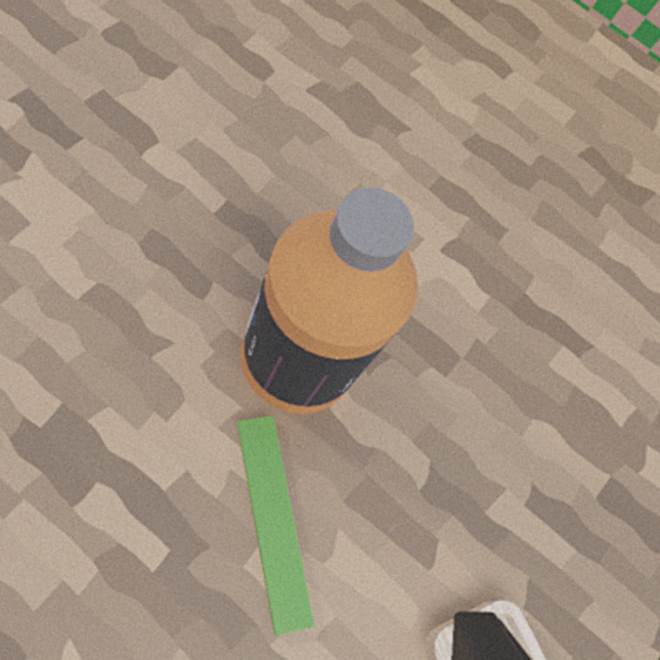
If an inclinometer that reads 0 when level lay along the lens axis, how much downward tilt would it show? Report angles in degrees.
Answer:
64
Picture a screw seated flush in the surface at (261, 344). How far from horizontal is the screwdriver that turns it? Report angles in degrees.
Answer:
0
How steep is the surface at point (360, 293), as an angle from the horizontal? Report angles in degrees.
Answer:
57
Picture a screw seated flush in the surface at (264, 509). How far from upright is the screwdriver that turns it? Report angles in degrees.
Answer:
0
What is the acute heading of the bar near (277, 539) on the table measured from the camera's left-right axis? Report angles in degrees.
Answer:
77
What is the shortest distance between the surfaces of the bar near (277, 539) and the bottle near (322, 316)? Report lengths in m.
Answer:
0.006
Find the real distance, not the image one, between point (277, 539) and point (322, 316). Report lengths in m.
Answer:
0.136
